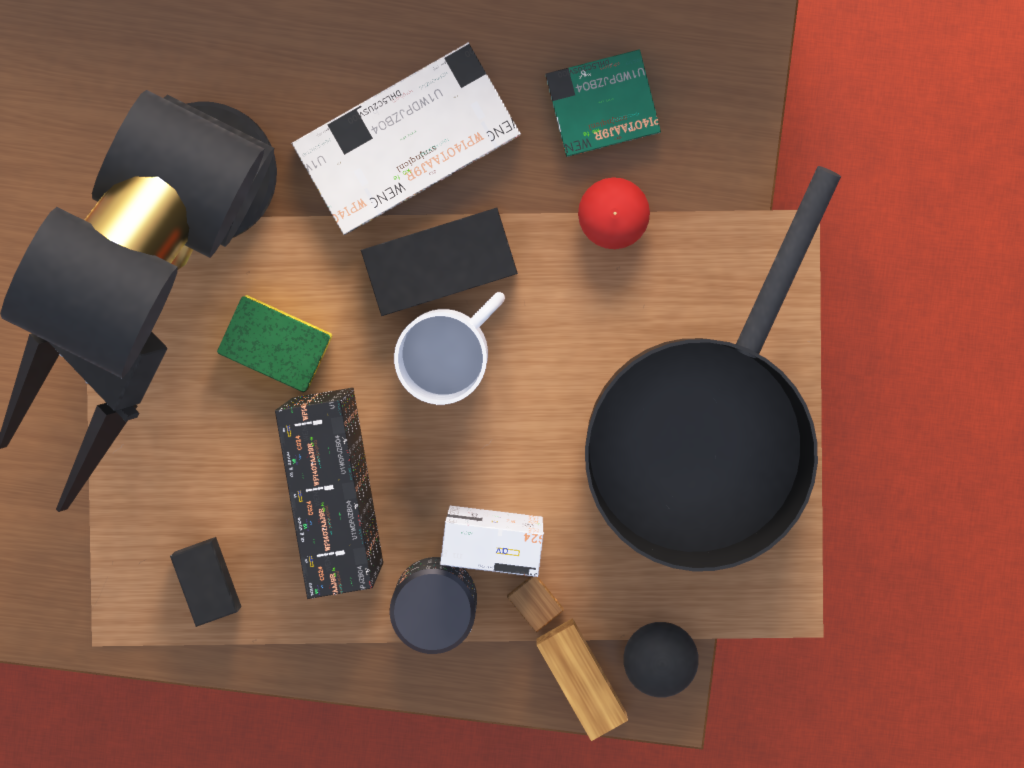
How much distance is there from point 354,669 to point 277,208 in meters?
0.418

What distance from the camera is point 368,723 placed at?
3.569 m

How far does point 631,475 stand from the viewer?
294.0cm

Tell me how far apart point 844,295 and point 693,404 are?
649mm

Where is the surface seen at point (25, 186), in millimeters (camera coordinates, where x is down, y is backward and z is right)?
(-176, -2936, -433)

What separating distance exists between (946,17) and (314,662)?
1.075 m

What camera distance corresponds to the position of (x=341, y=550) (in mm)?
2737

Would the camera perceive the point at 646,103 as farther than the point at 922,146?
No

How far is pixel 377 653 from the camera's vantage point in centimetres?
295.4

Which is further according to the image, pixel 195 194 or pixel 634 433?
pixel 634 433

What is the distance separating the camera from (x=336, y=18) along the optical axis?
9.606 ft

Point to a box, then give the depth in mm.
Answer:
(492,541), 2782 mm

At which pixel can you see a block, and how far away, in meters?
(535, 602), 2.929 meters

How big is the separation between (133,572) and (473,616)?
1.067ft

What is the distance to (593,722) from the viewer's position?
9.535 ft

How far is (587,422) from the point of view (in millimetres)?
2942

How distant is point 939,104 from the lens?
3.535m

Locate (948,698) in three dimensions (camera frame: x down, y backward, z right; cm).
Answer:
(34.0, -356.5, 47.2)
